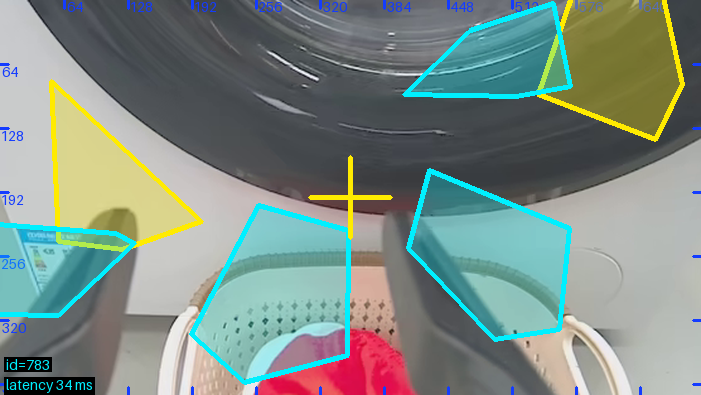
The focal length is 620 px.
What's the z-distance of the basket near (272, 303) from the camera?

19.9 inches

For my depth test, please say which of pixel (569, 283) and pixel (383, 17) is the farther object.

Pixel (569, 283)

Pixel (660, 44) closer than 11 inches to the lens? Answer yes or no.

No

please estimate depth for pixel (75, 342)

2.9 inches

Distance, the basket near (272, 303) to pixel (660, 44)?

12.8 inches

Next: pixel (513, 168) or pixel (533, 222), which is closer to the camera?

Pixel (513, 168)

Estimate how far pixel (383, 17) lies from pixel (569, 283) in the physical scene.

11.7 inches

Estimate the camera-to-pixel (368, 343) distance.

19.1 inches

